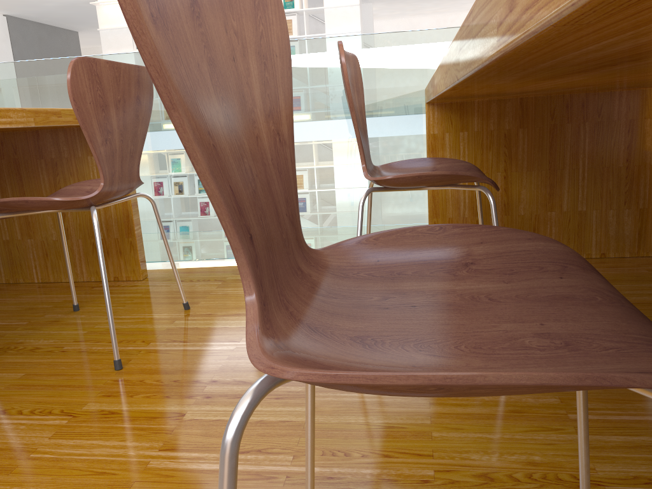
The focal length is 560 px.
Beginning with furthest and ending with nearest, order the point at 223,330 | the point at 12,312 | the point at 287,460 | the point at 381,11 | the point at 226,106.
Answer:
the point at 381,11 > the point at 12,312 > the point at 223,330 > the point at 287,460 > the point at 226,106

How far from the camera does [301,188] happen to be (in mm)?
2058

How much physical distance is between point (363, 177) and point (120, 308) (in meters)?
0.93

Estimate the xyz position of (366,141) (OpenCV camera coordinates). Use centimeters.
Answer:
(10, -27, 146)

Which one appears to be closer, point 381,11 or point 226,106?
point 226,106

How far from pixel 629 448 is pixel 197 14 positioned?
2.90 feet

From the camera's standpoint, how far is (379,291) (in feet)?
1.76

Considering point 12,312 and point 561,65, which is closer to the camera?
point 561,65

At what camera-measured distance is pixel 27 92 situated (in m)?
2.05

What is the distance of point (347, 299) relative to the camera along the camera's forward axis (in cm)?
51

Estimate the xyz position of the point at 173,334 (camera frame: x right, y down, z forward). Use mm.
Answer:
(-403, 238, 1490)

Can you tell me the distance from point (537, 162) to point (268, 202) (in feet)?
5.36

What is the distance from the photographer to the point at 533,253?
23.1 inches

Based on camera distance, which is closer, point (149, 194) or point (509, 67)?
point (509, 67)

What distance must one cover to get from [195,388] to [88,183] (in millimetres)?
761

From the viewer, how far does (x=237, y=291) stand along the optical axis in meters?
1.84

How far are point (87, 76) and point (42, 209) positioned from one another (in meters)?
0.32

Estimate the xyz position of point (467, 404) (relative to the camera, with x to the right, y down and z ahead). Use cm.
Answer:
(26, 30, 104)

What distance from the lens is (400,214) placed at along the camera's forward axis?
2.06 m

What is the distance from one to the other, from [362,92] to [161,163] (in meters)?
0.89

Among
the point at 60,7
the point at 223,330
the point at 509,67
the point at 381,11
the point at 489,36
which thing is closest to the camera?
the point at 489,36

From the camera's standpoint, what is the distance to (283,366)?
1.06ft

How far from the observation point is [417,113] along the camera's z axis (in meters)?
1.97
